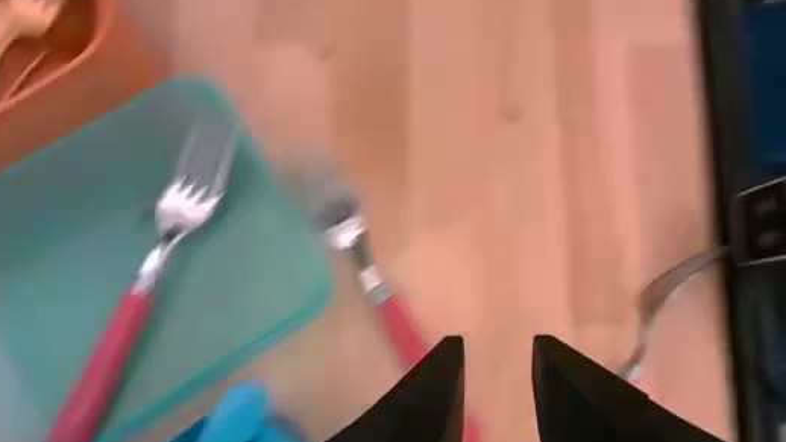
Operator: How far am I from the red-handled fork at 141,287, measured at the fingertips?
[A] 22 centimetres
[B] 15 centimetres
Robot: A
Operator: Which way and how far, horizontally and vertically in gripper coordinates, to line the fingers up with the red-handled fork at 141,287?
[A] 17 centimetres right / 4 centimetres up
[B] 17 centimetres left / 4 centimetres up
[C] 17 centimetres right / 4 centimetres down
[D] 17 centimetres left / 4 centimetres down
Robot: D
